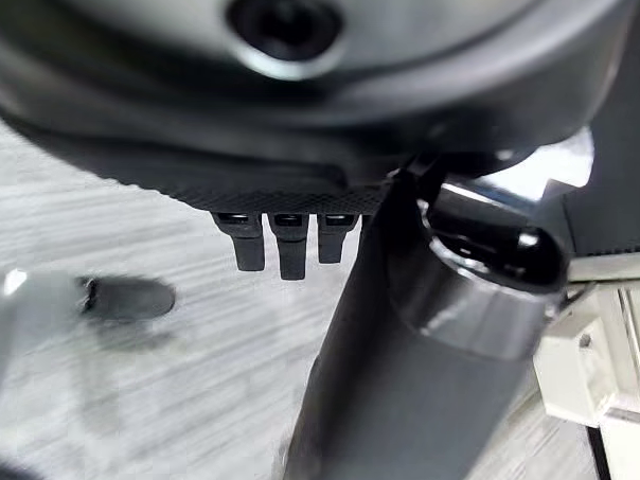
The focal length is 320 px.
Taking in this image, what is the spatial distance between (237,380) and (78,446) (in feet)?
0.79

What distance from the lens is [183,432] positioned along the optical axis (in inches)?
21.79

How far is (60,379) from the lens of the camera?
1.642 feet

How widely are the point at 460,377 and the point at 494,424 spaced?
19 millimetres

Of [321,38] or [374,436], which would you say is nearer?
[321,38]

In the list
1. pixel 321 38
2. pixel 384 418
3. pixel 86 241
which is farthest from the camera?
pixel 86 241

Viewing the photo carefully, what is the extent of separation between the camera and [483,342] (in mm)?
57

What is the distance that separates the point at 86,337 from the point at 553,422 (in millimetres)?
1318

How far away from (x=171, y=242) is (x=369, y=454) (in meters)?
0.59

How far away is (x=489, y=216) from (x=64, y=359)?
63.9cm

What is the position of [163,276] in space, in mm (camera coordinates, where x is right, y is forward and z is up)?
(-274, 585, -65)

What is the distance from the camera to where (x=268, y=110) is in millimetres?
54

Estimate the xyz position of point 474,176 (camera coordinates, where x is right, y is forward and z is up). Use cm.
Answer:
(2.9, 6.0, 1.2)

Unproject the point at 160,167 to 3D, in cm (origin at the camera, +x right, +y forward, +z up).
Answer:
(-3.2, 6.7, 1.4)

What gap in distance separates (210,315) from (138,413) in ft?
0.60

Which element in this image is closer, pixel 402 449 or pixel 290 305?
pixel 402 449

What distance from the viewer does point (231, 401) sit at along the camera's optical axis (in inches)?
23.37

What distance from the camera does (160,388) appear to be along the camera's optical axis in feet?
1.81

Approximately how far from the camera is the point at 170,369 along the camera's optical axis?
1.848ft

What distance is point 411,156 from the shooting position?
0.196 feet

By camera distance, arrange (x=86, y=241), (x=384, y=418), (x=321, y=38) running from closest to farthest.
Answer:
1. (x=321, y=38)
2. (x=384, y=418)
3. (x=86, y=241)

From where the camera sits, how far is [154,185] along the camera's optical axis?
3.09 inches

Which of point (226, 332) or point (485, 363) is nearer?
point (485, 363)
